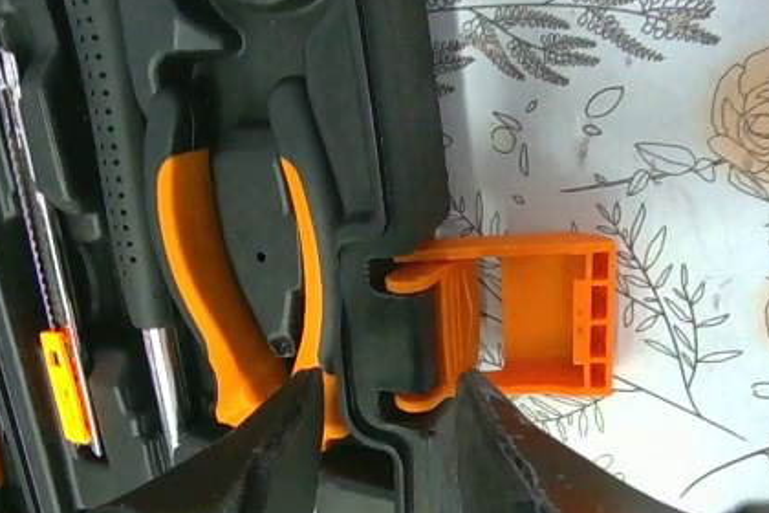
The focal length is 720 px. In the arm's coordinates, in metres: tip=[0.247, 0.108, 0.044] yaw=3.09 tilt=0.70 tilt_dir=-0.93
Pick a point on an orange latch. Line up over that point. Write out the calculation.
Orange latch: pixel (557, 275)
Spot straight below the gripper: (404, 367)
Gap right in the image: about 0.024 m
Gap up in the image: about 0.015 m
Image right, in the arm's axes = (cos(yaw), sin(yaw)) = (cos(3.09), sin(3.09)) = (-0.999, 0.052)
Image up, in the arm's axes = (-sin(yaw), cos(yaw)) = (-0.052, -0.999)
Move = gap right * image right + gap up * image up = 0.024 * (-0.999, 0.052) + 0.015 * (-0.052, -0.999) = (-0.025, -0.014) m
Target = tip + move = (0.247, 0.108) + (-0.025, -0.014) = (0.222, 0.094) m
Length of the move = sqrt((-0.025)^2 + (-0.014)^2) = 0.029 m
Already lined up (within 0.02 m)? 0.029 >= 0.02, so no
